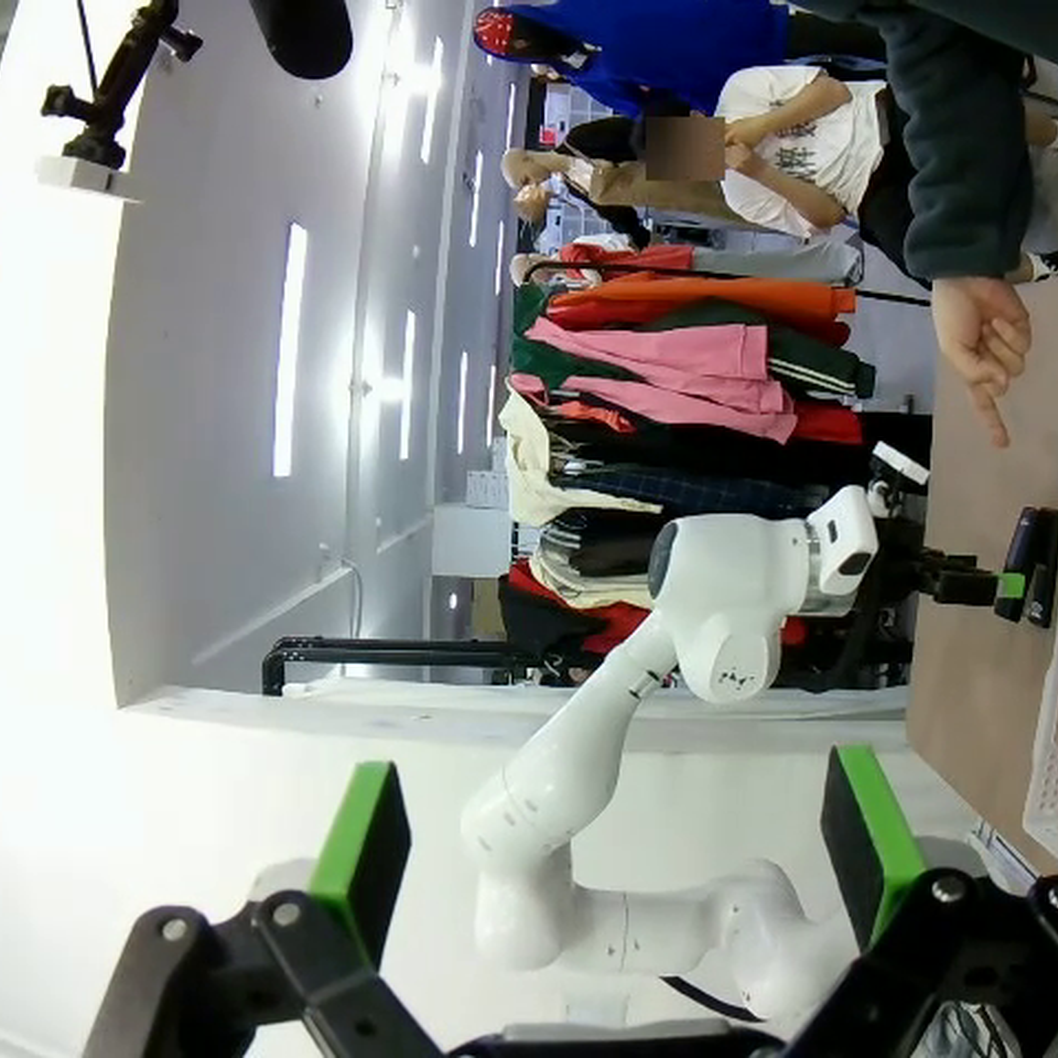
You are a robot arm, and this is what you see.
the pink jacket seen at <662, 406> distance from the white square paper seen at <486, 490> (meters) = 3.678
